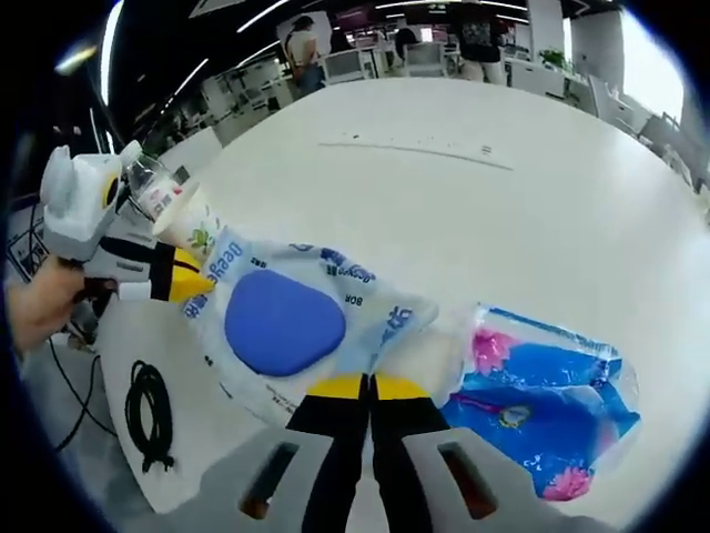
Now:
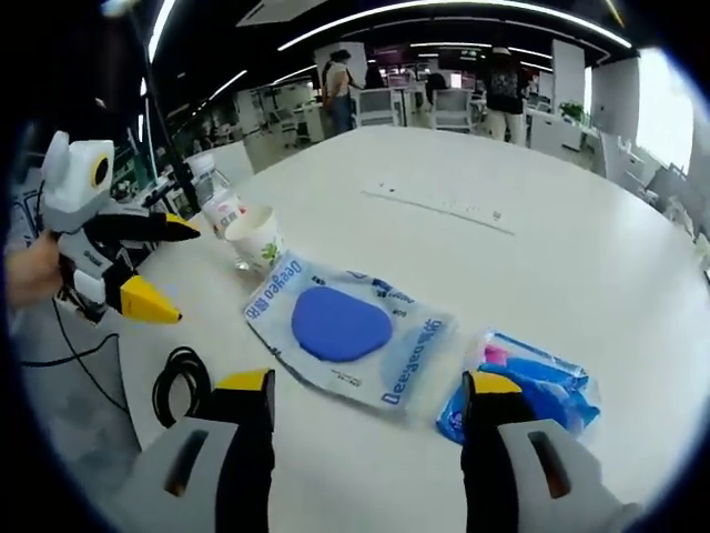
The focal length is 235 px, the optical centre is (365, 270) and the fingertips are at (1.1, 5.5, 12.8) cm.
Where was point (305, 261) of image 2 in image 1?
[245, 240]
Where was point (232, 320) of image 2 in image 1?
[177, 323]
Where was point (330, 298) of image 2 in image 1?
[268, 285]
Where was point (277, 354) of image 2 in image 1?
[211, 367]
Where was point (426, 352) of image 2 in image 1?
[390, 356]
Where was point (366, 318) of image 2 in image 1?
[311, 310]
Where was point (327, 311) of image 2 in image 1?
[264, 303]
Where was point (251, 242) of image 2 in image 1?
[176, 233]
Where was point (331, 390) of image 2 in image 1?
[263, 416]
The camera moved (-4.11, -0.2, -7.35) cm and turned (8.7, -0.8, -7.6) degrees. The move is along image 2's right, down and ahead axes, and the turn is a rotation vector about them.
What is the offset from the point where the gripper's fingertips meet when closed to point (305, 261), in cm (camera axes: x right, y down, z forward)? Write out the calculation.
In image 1: (245, 240)
Lens distortion: too large to triangulate
Depth by eye ~ 29.3 cm
Right of the camera ~ -7.7 cm
Down from the camera ~ -1.2 cm
Offset = (right, down, depth) - fingertips = (-7.7, -1.2, 29.3) - (1.1, 5.5, 12.8) = (-8.8, -6.7, 16.5) cm
Between the fingers? no
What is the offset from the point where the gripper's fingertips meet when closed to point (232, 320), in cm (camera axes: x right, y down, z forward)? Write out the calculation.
In image 1: (177, 323)
Lens distortion: too large to triangulate
Depth by eye ~ 25.8 cm
Right of the camera ~ -16.9 cm
Down from the camera ~ 6.3 cm
Offset = (right, down, depth) - fingertips = (-16.9, 6.3, 25.8) - (1.1, 5.5, 12.8) = (-18.0, 0.8, 13.0) cm
Between the fingers? no
